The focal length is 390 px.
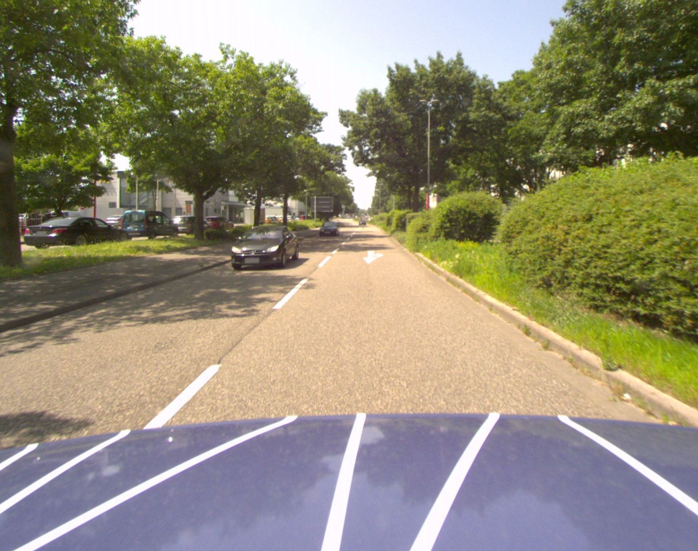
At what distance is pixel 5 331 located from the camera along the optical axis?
6.32 m

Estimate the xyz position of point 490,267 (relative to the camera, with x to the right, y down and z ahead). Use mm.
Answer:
(3278, -222, 9060)

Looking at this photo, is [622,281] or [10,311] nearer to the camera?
[622,281]

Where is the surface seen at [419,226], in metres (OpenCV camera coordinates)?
(3.06, -2.18, 16.77)

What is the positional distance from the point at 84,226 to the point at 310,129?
67.3ft

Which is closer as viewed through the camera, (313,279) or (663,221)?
(663,221)

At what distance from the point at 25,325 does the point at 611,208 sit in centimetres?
902

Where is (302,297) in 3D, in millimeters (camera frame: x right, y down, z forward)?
(-976, 421, 8571)

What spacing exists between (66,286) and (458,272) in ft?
30.3

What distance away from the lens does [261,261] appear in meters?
12.2

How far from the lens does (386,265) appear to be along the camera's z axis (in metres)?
13.5

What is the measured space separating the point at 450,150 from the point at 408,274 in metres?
22.7

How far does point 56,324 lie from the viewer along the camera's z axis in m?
7.14

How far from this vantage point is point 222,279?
11.7 m

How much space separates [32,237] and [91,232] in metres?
2.00

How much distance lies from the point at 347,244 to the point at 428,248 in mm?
11354

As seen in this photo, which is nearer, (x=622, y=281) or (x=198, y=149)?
(x=622, y=281)

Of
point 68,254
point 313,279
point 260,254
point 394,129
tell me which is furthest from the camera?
point 394,129

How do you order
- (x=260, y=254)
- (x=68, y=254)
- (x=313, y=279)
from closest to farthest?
(x=313, y=279), (x=260, y=254), (x=68, y=254)

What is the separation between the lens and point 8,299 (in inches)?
325

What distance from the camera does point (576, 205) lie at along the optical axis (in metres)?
6.06

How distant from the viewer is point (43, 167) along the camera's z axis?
24408 mm

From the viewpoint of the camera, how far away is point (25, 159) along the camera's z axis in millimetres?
11666
